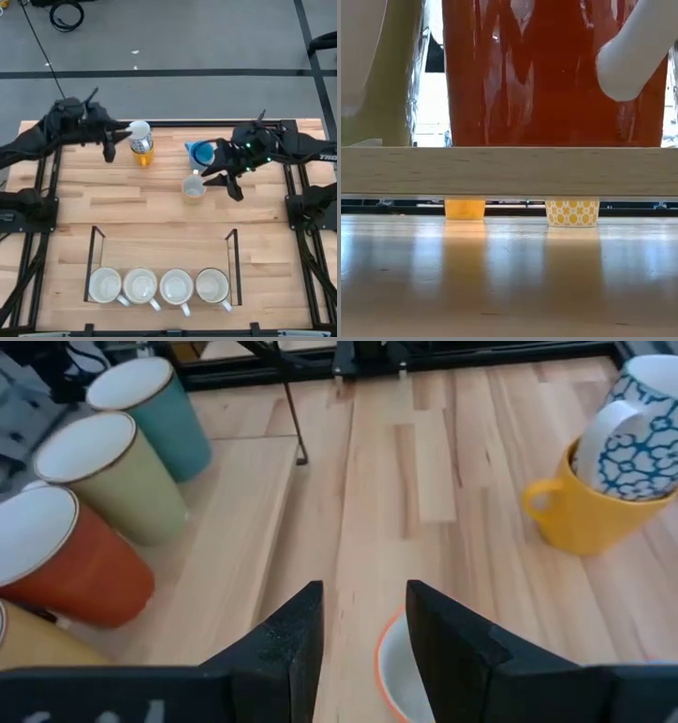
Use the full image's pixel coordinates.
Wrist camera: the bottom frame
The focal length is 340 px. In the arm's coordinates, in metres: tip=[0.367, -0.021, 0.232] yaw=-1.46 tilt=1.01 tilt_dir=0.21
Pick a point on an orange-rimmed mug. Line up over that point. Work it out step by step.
Orange-rimmed mug: pixel (394, 670)
Going straight down, the gripper lands at: (388, 720)
Gap right in the picture ≈ 0.009 m
Gap up in the picture ≈ 0.041 m
Picture right, in the arm's axes = (cos(yaw), sin(yaw)) = (cos(-1.46), sin(-1.46)) = (0.111, -0.994)
Picture up, in the arm's axes = (-sin(yaw), cos(yaw)) = (0.994, 0.111)
Move = gap right × picture right + gap up × picture up = 0.009 × (0.111, -0.994) + 0.041 × (0.994, 0.111) = (0.042, -0.004) m
Target = tip + move = (0.367, -0.021) + (0.042, -0.004) = (0.409, -0.025) m
Length of the move = √(0.042² + (-0.004)²) = 0.042 m
Lined up already (within 0.02 m)? 0.042 ≥ 0.02, so no
